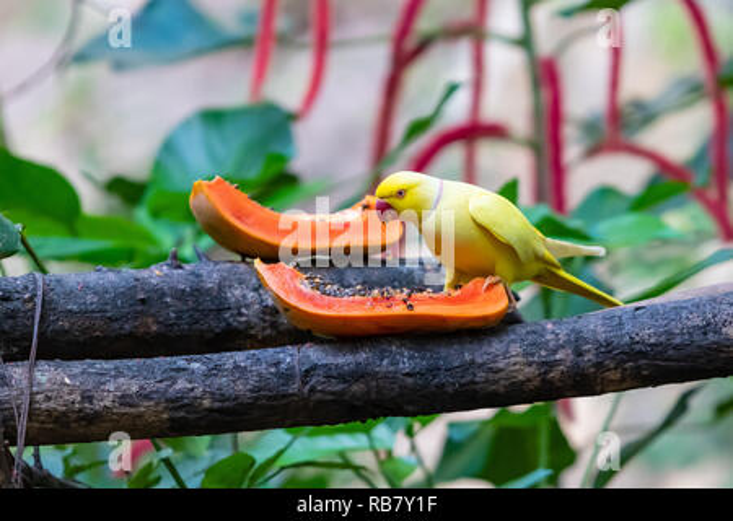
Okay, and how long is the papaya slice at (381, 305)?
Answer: 7.9 inches
